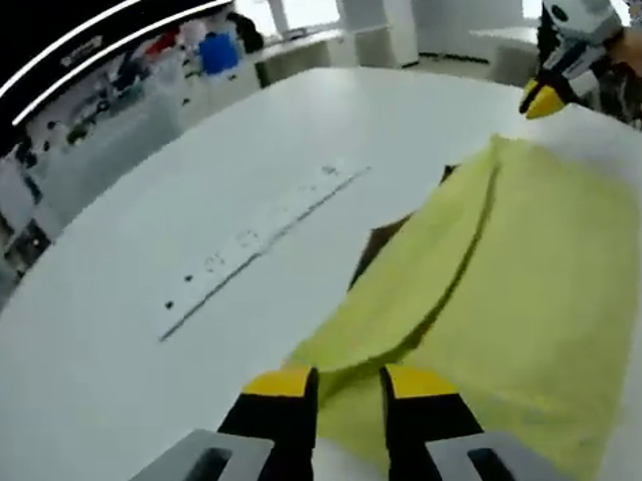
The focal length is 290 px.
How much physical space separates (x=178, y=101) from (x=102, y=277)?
1869mm

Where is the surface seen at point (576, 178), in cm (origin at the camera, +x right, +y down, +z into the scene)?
(26.3, -6.8, 20.9)

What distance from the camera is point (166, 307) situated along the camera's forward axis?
0.819 ft

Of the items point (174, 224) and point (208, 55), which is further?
point (208, 55)

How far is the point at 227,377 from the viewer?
0.608 ft

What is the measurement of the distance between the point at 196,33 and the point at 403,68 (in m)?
4.359

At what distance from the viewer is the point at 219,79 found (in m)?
1.837

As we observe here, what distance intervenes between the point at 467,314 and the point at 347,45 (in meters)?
3.061

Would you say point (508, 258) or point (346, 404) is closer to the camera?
point (346, 404)

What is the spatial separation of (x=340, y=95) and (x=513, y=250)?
0.502 metres

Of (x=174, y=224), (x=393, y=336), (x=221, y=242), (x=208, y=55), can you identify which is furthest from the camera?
(x=208, y=55)

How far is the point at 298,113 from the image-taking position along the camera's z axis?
0.537 m

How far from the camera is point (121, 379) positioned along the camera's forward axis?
0.201m

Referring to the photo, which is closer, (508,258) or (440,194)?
(508,258)

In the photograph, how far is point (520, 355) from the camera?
0.135 meters

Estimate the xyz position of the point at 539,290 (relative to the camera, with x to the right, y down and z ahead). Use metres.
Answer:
(0.153, 0.035, 0.159)

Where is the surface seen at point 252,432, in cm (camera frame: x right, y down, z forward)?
(-2.1, 5.4, 6.8)

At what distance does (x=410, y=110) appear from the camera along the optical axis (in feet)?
1.405

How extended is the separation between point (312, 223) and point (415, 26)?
16.196 feet

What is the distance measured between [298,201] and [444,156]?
0.178 metres

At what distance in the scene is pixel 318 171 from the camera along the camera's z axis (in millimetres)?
347

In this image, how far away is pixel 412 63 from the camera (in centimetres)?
351.1

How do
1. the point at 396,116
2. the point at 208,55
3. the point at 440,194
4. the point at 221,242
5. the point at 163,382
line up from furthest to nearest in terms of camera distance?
the point at 208,55
the point at 396,116
the point at 221,242
the point at 440,194
the point at 163,382
